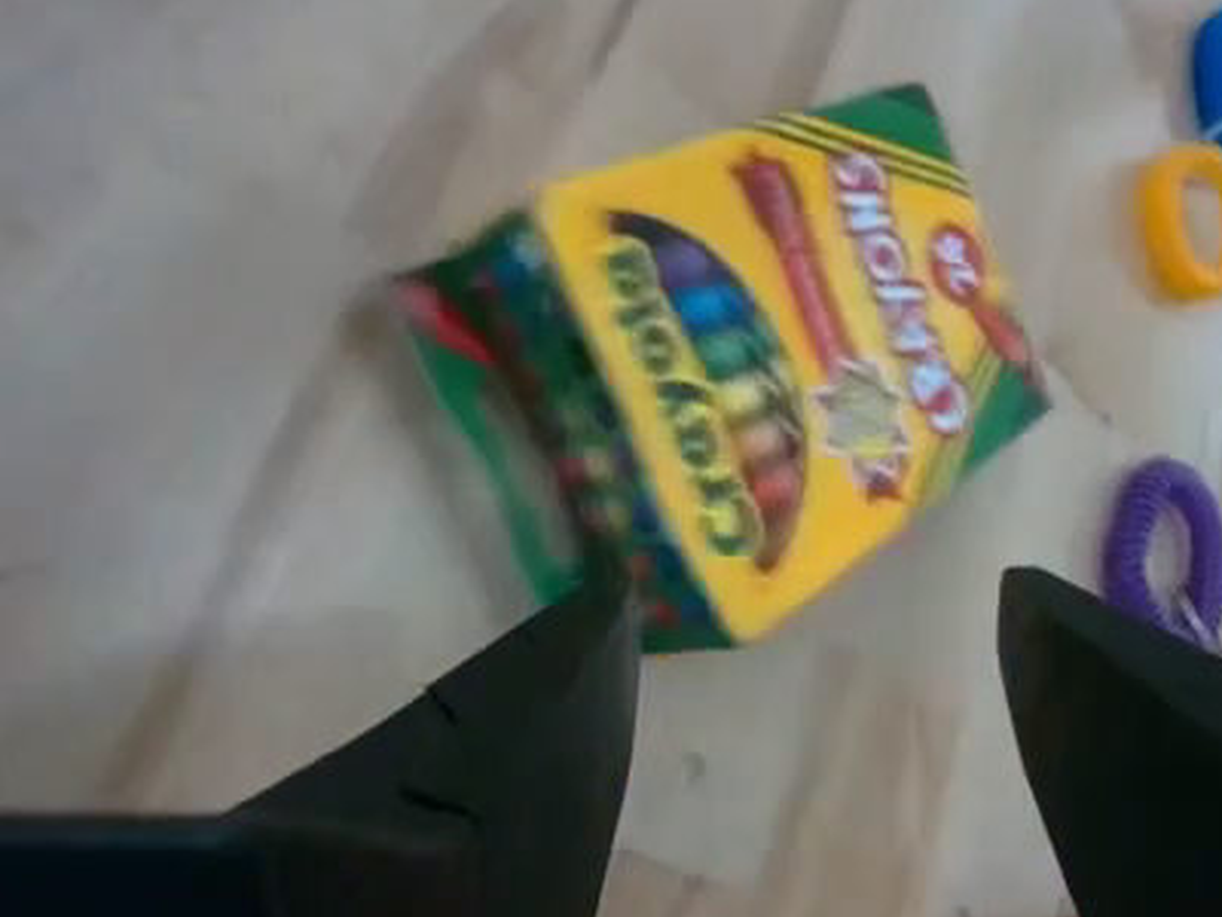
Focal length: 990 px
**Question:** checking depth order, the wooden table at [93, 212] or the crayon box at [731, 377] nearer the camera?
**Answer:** the wooden table

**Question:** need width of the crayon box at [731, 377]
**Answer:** 7.3 centimeters

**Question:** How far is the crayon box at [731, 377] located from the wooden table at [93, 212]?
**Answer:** 8.7 centimeters

